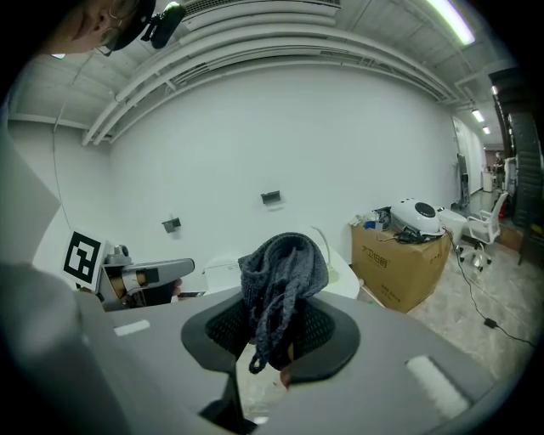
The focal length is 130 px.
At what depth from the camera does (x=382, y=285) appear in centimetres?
88.7

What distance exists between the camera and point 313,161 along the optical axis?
3.901 feet

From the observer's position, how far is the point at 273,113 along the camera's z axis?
1.078m

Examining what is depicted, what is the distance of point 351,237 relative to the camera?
137.8 centimetres

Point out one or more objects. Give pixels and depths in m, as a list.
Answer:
- cloth (286, 273): 0.083 m

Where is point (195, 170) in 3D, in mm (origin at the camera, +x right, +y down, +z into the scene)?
(-814, -538, 1187)

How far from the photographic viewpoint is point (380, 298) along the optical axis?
3.005ft

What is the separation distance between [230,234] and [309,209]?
2.875 feet

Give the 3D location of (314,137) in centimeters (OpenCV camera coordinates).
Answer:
(42.4, -85.3, 113.4)

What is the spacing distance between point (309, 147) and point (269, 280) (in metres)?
1.382

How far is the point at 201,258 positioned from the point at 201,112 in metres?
1.672

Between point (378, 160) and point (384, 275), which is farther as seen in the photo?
point (378, 160)

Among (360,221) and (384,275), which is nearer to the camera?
(384,275)

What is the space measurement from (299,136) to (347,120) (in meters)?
0.618

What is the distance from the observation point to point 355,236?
50.37 inches

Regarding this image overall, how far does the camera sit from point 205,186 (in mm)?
1229

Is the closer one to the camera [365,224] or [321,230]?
[365,224]

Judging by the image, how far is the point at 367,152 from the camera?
1157 mm
